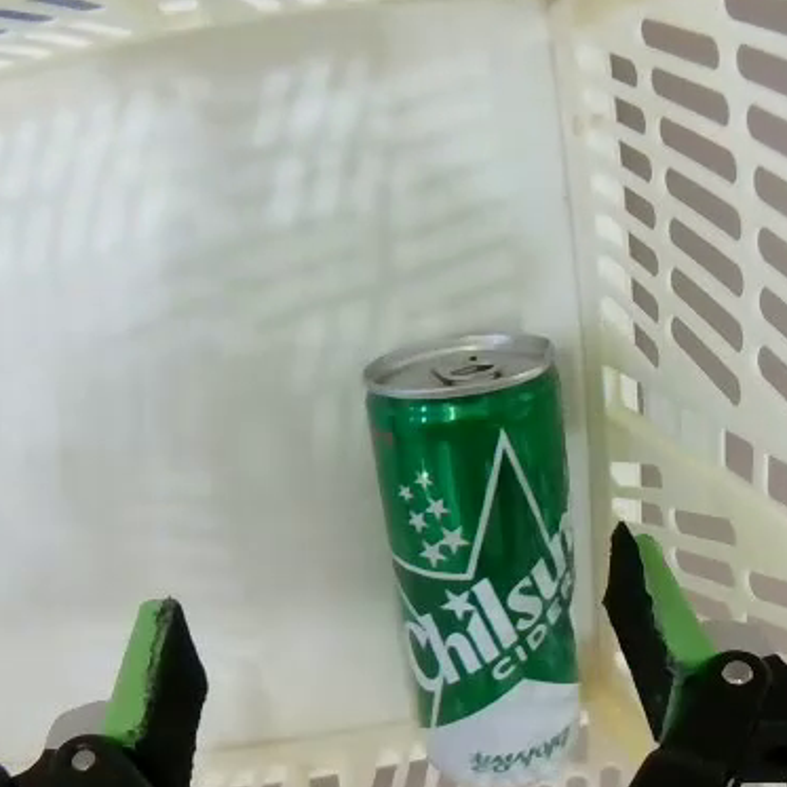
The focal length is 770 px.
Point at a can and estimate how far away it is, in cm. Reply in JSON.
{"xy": [465, 408], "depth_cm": 17.1}
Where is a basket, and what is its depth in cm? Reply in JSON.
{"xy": [85, 159], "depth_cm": 20.2}
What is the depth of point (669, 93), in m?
0.153
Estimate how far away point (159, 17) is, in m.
0.173
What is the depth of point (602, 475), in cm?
22.8
